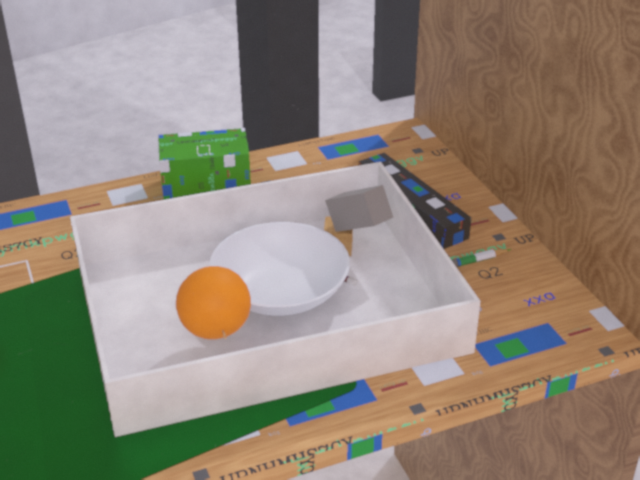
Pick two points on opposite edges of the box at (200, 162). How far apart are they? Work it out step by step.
Actual size ≈ 11.8 cm
Endpoints: (160, 167), (249, 157)
Apparent size = √((249 − 160)² + (167 − 157)²) = 90 px
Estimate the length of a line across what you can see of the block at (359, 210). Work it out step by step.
Actual size ≈ 4.6 cm
Endpoints: (353, 190), (365, 227)
Apparent size = √((365 − 353)² + (227 − 190)²) = 39 px
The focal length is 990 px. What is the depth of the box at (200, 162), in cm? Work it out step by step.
Depth = focal length × actual size ÷ apparent size = 990 × 11.8 ÷ 90 = 129.8 cm
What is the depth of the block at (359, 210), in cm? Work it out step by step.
Depth = focal length × actual size ÷ apparent size = 990 × 4.6 ÷ 39 = 116.8 cm
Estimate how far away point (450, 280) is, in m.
1.119
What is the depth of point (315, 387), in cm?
105.5
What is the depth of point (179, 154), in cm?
131.5
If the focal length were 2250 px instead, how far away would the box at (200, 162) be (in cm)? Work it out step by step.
Depth = focal length × actual size ÷ apparent size = 2250 × 11.8 ÷ 90 = 295.0 cm
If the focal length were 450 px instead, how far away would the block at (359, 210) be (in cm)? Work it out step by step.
Depth = focal length × actual size ÷ apparent size = 450 × 4.6 ÷ 39 = 53.1 cm
